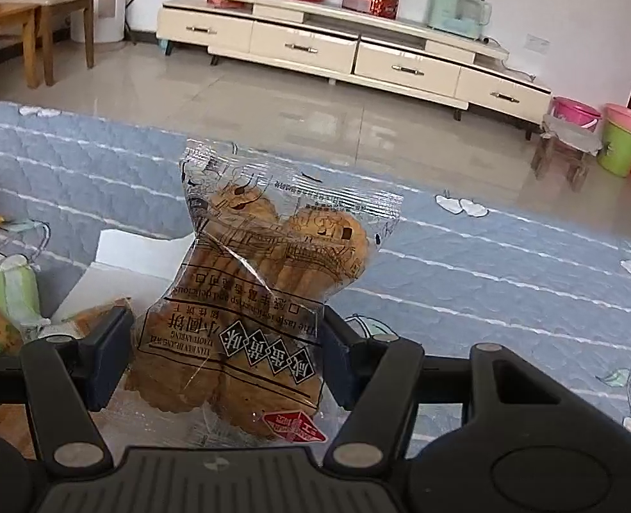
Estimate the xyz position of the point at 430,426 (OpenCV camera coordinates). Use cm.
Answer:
(6.4, 9.0, 24.3)

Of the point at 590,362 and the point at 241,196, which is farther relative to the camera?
the point at 590,362

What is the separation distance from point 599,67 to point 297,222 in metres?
3.138

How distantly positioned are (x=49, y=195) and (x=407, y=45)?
243.4 cm

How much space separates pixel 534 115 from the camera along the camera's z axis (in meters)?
2.516

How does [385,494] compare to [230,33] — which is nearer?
[385,494]

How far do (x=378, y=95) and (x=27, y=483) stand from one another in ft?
9.064

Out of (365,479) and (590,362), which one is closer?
(365,479)

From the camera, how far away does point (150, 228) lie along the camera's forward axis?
0.367 m

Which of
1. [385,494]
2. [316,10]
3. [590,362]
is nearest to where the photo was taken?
[385,494]

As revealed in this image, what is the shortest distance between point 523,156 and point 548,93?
51.5cm

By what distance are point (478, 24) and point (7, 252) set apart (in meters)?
2.725

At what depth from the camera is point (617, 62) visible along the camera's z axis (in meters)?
2.410

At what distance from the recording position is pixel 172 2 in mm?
2420

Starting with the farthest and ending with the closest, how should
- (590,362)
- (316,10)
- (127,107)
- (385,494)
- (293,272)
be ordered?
(316,10), (127,107), (590,362), (293,272), (385,494)

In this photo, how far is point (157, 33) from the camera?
2.471 m

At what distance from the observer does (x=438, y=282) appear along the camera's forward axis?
38.8 centimetres

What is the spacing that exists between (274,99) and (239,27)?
51.5 centimetres

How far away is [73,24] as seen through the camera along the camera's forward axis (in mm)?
2237

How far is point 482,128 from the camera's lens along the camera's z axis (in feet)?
8.399

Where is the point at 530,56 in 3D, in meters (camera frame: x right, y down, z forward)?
(1.331, -1.132, 2.495)

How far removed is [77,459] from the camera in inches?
2.19

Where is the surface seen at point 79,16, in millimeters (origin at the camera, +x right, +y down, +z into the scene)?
(-1263, -1326, 2197)
